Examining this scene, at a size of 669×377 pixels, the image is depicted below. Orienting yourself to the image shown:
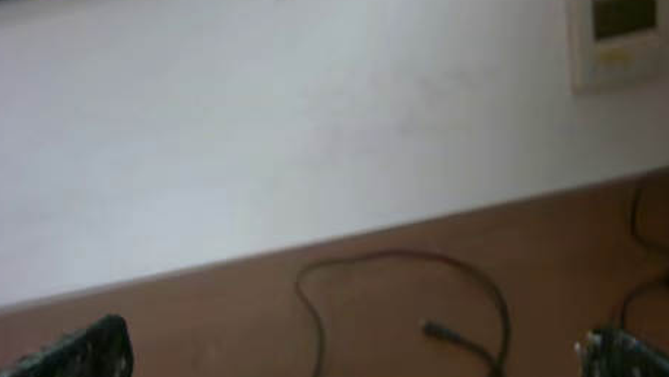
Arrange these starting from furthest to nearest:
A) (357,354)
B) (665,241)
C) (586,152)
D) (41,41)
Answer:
(586,152) → (41,41) → (665,241) → (357,354)

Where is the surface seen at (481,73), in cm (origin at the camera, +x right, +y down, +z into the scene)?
(18.9, -14.8, 59.4)

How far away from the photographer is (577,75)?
1.925ft

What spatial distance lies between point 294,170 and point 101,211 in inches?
10.45

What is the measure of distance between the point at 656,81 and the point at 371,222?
0.426m

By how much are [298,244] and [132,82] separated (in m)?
0.301

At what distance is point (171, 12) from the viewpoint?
569mm

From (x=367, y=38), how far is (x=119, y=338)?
53.7 centimetres

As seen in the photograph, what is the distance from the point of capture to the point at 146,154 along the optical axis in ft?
2.061

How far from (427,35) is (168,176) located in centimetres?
38.1

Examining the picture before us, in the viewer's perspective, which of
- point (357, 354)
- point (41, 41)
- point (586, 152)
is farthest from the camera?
point (586, 152)

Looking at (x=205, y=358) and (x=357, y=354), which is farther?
(x=205, y=358)

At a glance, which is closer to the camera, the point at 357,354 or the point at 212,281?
the point at 357,354

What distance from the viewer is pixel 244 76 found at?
1.953 feet

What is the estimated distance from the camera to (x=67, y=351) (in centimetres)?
7.9

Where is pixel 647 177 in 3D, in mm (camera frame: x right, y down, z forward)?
(433, -15, 627)

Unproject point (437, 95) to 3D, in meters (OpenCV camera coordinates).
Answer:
(0.134, -0.120, 0.604)

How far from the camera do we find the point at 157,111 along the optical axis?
60.9 centimetres

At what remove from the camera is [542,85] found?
1.965 feet

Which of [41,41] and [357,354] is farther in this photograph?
[41,41]

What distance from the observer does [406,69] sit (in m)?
0.593

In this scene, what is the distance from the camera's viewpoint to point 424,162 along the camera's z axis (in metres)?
0.635

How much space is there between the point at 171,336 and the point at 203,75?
12.19 inches
